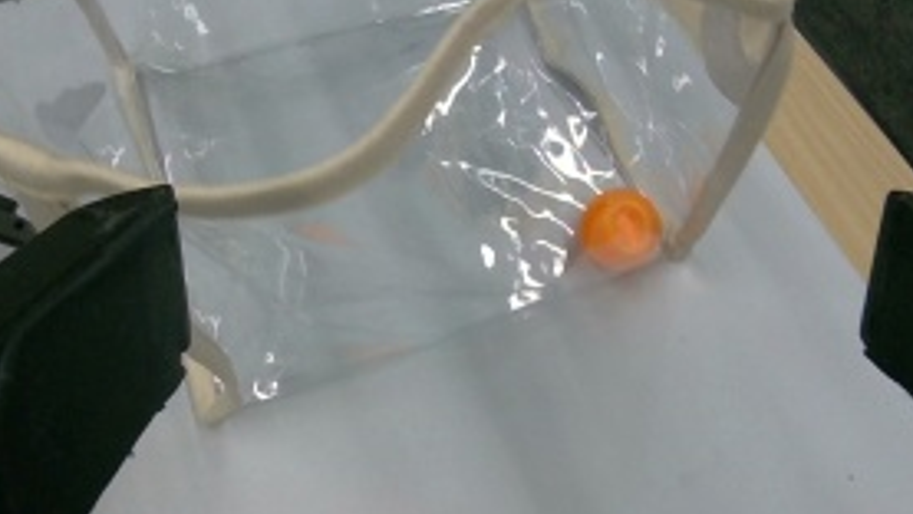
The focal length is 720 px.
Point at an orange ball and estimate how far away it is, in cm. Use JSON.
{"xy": [621, 222], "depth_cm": 34.9}
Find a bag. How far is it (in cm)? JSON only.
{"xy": [403, 21], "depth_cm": 43.4}
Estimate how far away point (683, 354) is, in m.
0.35
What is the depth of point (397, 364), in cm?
33.1
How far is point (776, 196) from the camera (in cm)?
39.9
